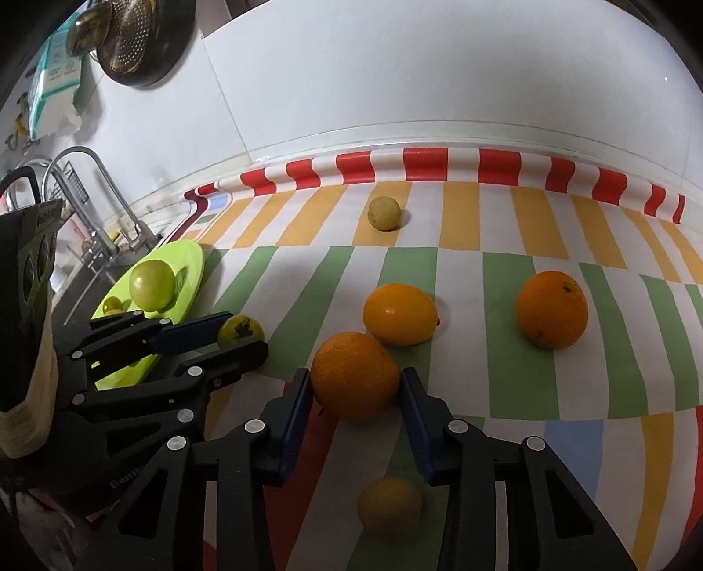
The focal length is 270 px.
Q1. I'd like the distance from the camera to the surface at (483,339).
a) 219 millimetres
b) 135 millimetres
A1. b

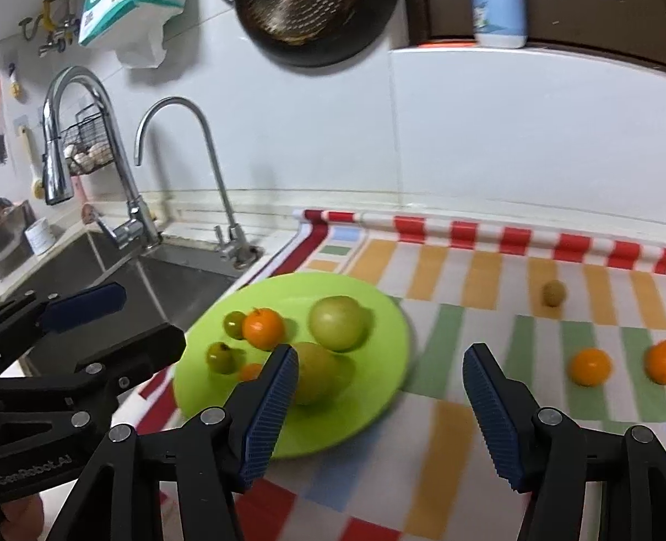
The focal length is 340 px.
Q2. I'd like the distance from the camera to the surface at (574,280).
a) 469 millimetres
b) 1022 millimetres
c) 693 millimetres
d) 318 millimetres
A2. d

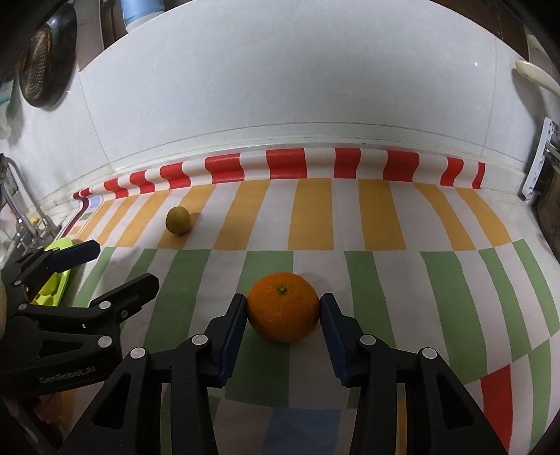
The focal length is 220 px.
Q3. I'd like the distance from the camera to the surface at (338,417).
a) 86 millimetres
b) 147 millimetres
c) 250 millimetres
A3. a

